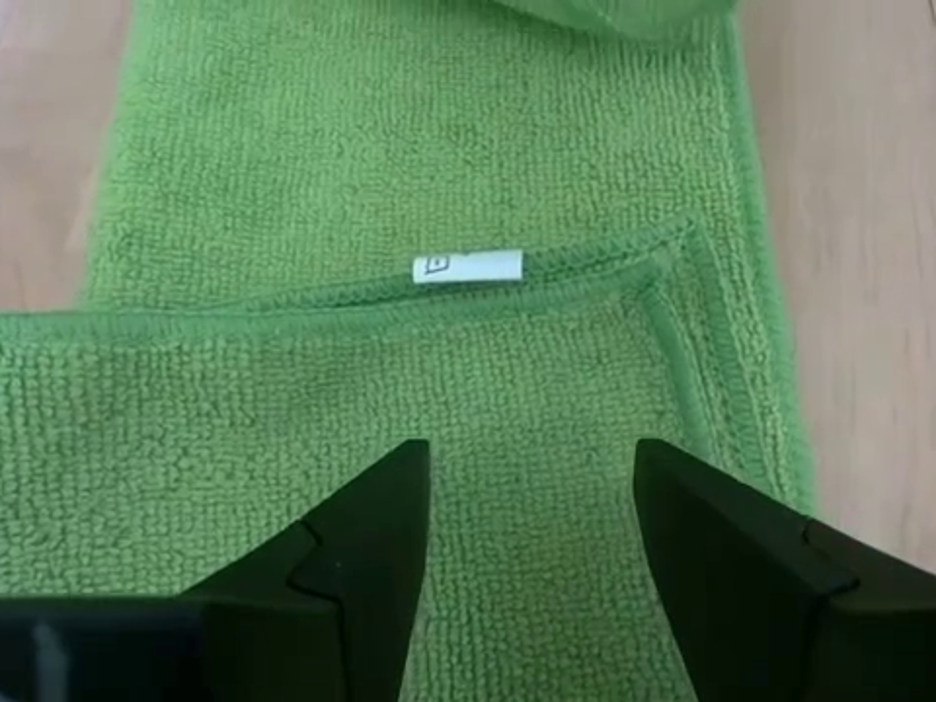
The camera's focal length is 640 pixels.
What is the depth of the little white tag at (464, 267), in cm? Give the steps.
Actual span ≈ 2.2 cm
Edge pixels: (412, 270), (523, 265)
Span in the image = √((523 - 412)² + (270 - 265)²) = 111 px
Depth = focal length × actual span / span in the image = 640 × 2.2 / 111 = 12.7 cm
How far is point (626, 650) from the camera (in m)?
0.110
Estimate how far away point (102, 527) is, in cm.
11.8
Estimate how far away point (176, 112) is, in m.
0.150
